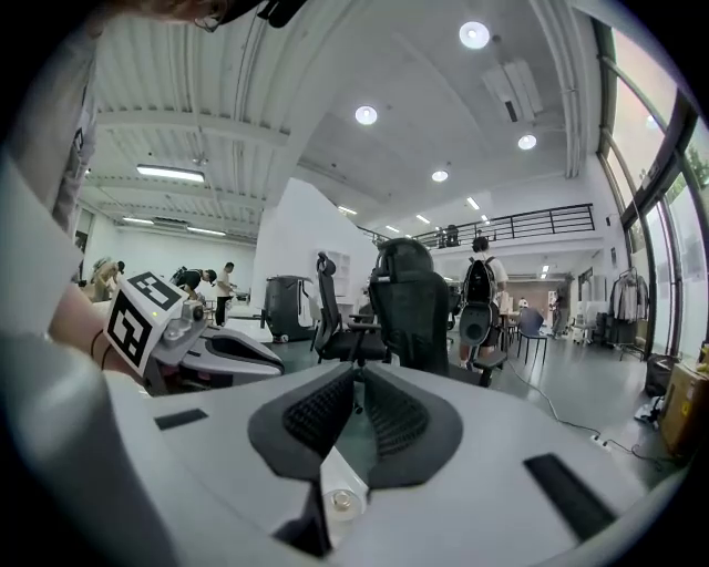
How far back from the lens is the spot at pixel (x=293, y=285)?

2.56 metres

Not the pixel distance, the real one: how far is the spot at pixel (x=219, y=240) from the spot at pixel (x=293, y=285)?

3.57 metres

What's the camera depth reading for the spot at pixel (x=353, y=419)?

0.97 metres

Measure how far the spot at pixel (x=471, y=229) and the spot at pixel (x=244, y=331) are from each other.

6.16 metres

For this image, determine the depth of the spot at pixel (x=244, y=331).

1.23 metres

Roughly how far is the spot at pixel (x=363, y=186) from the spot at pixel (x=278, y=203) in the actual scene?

4.10 metres

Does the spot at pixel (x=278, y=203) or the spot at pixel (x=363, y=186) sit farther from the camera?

the spot at pixel (x=363, y=186)

